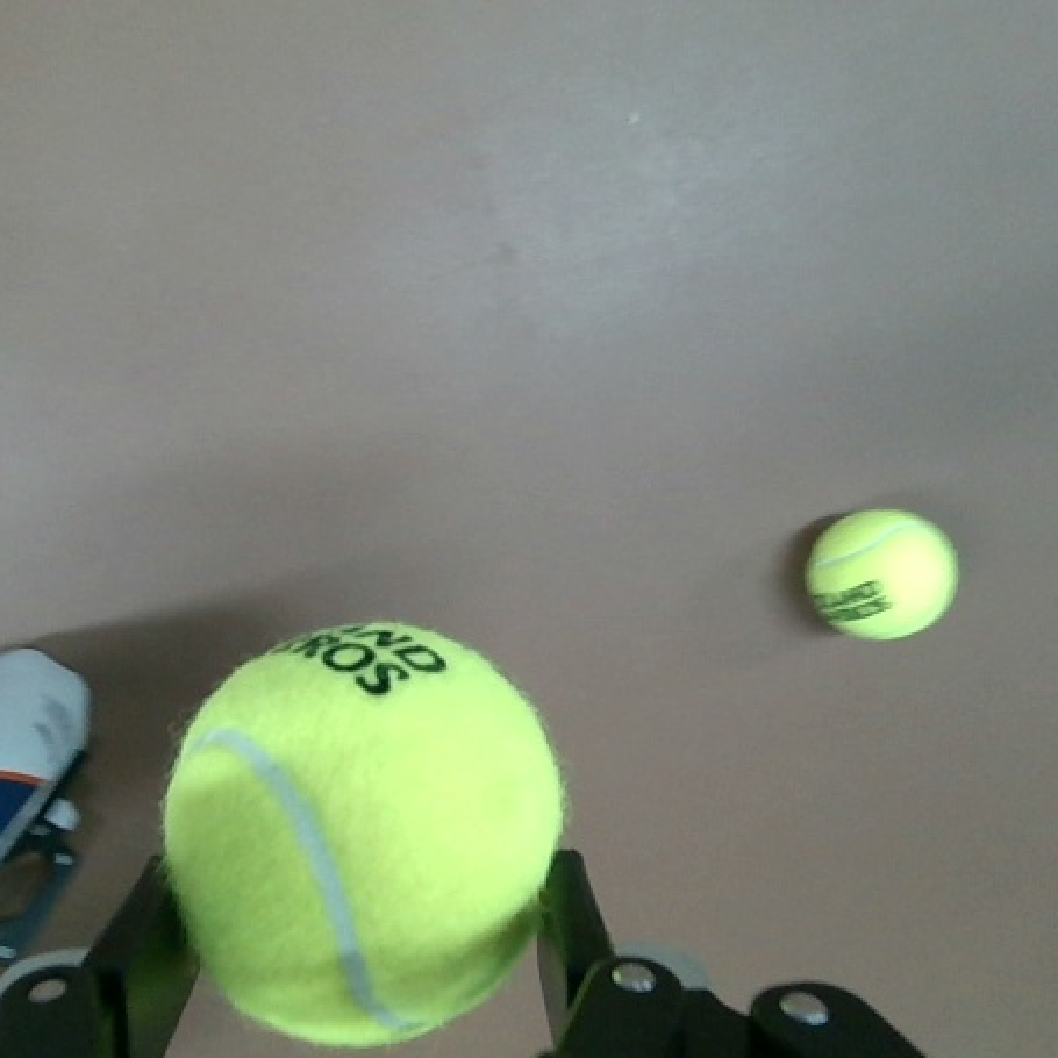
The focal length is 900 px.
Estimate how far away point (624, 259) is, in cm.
45.8
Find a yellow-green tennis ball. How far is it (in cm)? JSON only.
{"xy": [363, 796], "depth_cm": 12.9}
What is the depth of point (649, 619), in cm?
50.2
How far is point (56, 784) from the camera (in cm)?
44.1
